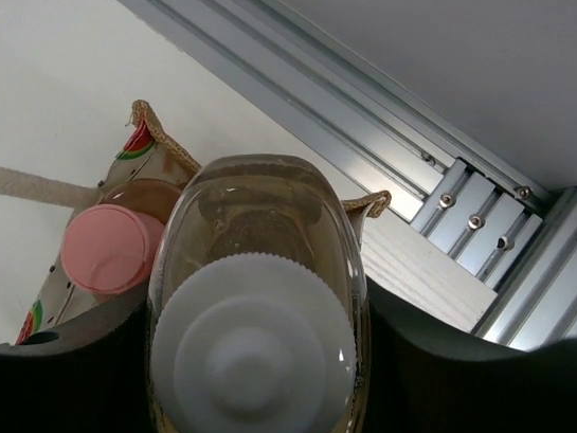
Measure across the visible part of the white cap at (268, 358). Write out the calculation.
True size ≈ 3.7 cm
Endpoints: (150, 358), (355, 358)
Size in pixels = 355 − 150 = 205 px
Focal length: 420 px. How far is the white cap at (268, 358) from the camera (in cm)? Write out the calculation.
Depth = focal length × true size ÷ size in pixels = 420 × 3.7 ÷ 205 = 7.6 cm
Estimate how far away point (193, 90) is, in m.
0.357
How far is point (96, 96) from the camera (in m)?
0.358
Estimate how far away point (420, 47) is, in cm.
32.6
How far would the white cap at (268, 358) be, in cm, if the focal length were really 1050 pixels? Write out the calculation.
Depth = focal length × true size ÷ size in pixels = 1050 × 3.7 ÷ 205 = 19.0 cm
